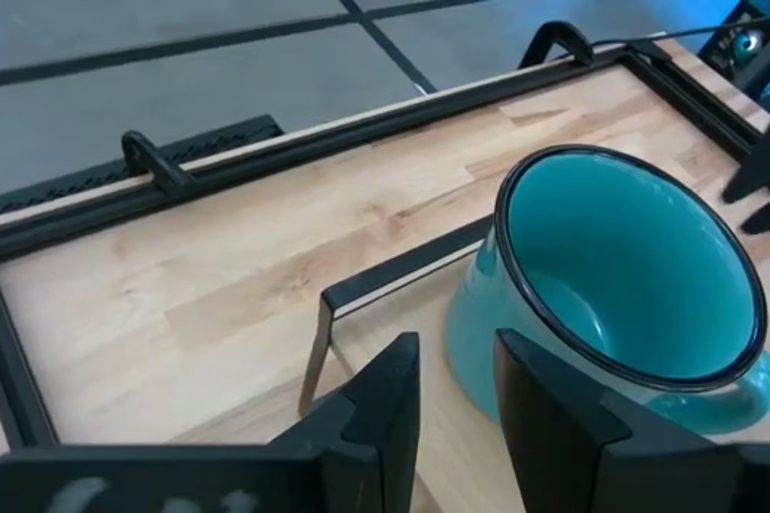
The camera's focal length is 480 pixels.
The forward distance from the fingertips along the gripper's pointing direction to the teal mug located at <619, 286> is 13.3 cm.
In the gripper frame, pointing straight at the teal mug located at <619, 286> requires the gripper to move down.
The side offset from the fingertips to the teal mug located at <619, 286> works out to 9.8 cm right.
